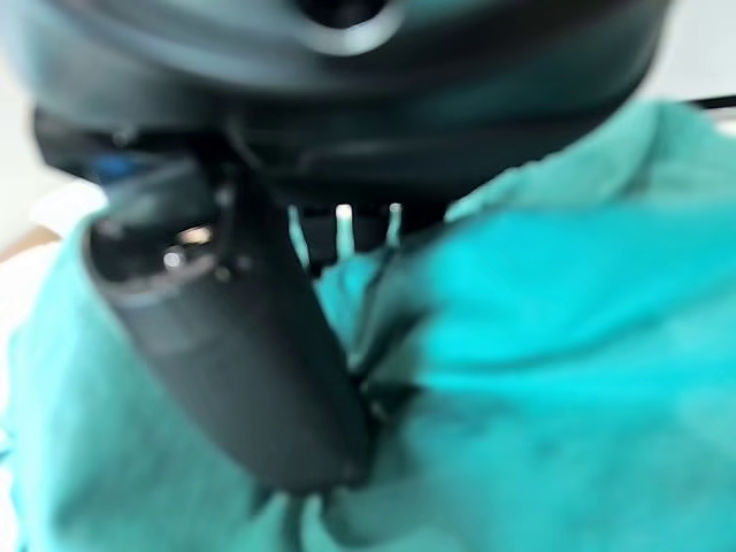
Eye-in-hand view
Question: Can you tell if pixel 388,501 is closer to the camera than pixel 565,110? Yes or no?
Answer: No

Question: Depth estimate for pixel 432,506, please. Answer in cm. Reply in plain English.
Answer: 8.9cm.

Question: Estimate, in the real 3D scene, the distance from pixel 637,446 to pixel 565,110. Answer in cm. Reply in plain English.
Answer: Straight line: 6.4cm.

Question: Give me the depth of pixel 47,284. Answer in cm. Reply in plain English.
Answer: I'd say 8.7cm.

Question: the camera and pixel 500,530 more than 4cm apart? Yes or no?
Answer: Yes

